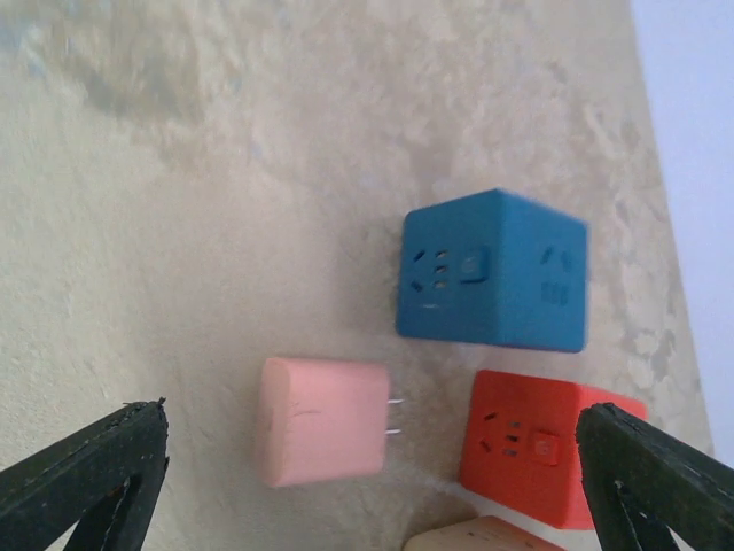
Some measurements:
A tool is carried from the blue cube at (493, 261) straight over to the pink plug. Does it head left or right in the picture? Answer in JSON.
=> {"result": "left"}
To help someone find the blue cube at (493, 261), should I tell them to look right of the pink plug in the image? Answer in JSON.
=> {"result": "yes"}
